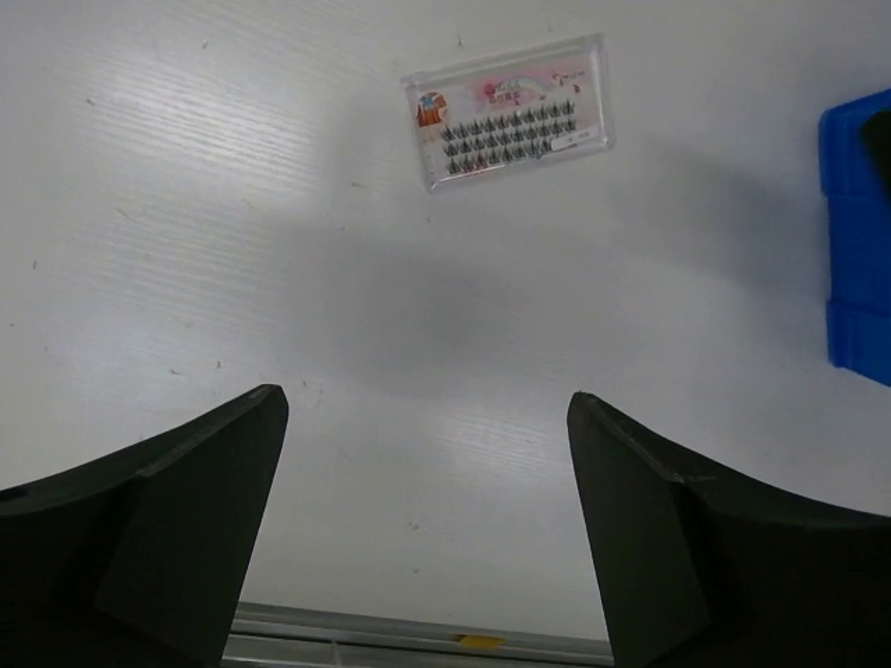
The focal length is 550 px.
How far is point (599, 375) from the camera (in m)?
0.378
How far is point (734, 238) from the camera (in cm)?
36.5
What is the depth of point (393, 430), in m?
0.362
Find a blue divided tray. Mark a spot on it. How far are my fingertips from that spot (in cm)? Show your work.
Where the fingertips would meet: pixel (423, 400), depth: about 14.9 cm
Blue divided tray: pixel (858, 312), depth: about 37.1 cm
Forward = object depth - fingertip depth = 37.1 - 14.9 = 22.2 cm
Right of the fingertips: about 28.9 cm
Down from the fingertips: about -3.5 cm
Straight-line distance = sqrt(forward^2 + right^2 + down^2) = sqrt(22.2^2 + 28.9^2 + (-3.5)^2) = 36.6 cm
